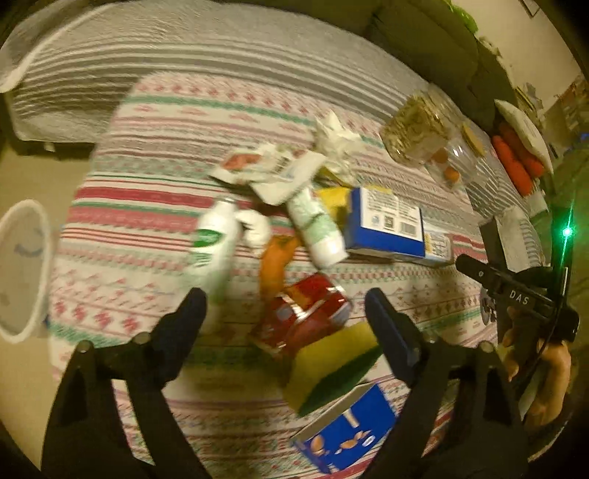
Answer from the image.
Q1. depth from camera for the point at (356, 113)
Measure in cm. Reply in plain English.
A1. From the lens, the point at (356, 113) is about 36.9 cm away.

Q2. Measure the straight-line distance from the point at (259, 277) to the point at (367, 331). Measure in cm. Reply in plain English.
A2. The estimated distance from the point at (367, 331) to the point at (259, 277) is 10.4 cm.

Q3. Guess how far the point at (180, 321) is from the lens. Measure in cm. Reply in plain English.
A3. Seen from the camera, the point at (180, 321) lies at a depth of 8.3 cm.

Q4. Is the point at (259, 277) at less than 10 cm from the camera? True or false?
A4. false

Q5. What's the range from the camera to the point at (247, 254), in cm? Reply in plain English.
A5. In camera coordinates, the point at (247, 254) has a depth of 21.0 cm.

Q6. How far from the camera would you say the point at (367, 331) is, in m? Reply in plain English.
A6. The point at (367, 331) appears at a camera distance of 0.141 m.

